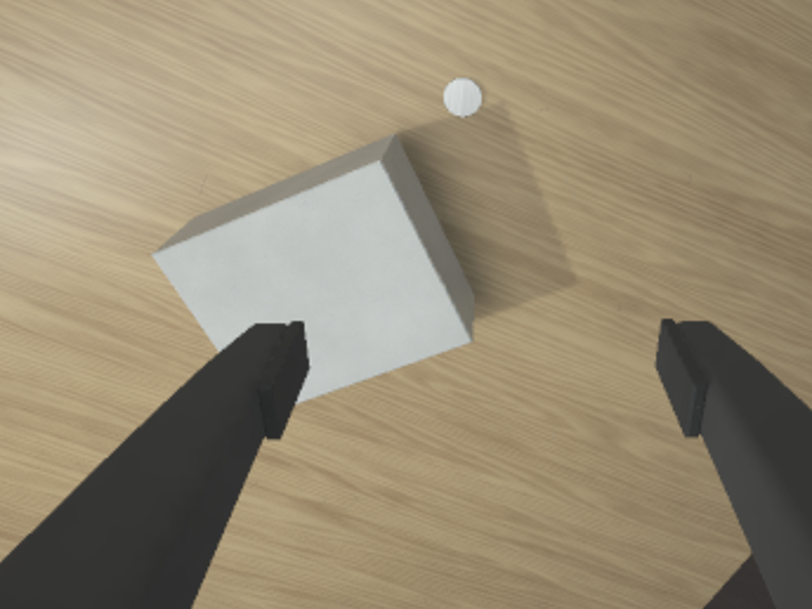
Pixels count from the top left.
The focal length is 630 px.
Operator: aligned with the box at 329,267 within 4 centimetres? (Y/N)
Robot: N.
Operator: aligned with the spot at 414,3 within 3.6 centimetres? (Y/N)
Robot: N.
Operator: how far is the box in front of gripper along the direction its pointing
No need to be exact. Don't use digits.
Robot: Sixteen centimetres.
